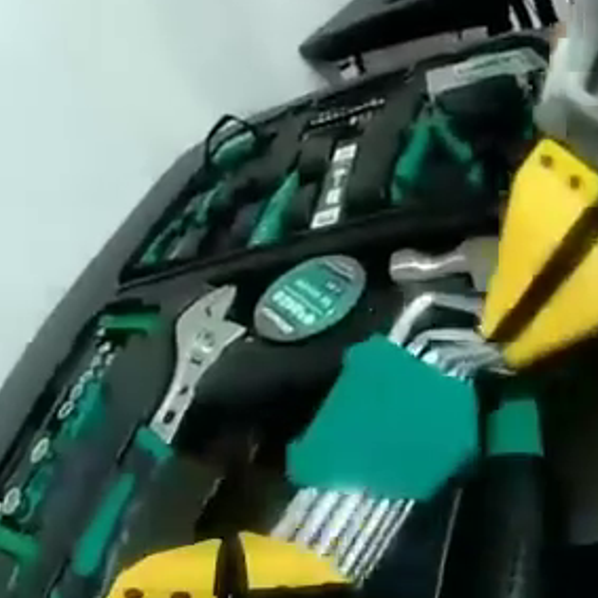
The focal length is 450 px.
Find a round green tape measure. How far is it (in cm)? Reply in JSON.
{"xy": [307, 294], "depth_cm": 19.9}
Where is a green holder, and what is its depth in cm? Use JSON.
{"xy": [387, 427], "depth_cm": 12.0}
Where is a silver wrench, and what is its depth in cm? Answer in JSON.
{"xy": [199, 353], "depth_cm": 21.6}
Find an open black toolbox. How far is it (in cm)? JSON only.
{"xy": [39, 404], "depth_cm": 28.0}
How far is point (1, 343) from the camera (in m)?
0.474
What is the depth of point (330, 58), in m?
1.104
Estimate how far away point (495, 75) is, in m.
0.265
